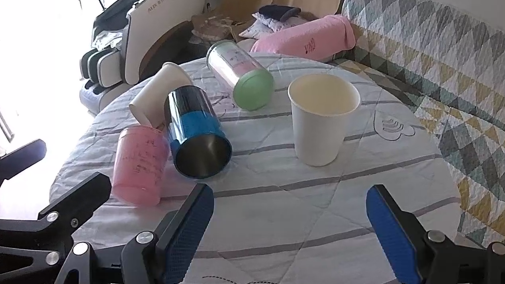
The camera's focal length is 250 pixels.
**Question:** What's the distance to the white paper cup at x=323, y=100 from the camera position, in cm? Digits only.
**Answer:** 25.2

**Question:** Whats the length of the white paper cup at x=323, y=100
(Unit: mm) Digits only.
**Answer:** 98

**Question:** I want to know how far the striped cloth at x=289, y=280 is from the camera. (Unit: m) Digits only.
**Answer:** 0.176

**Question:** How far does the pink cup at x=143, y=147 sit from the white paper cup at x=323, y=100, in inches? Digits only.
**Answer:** 7.5

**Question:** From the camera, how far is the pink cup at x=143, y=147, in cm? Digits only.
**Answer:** 21.5

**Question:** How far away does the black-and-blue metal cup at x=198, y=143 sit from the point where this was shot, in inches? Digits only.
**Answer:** 9.2

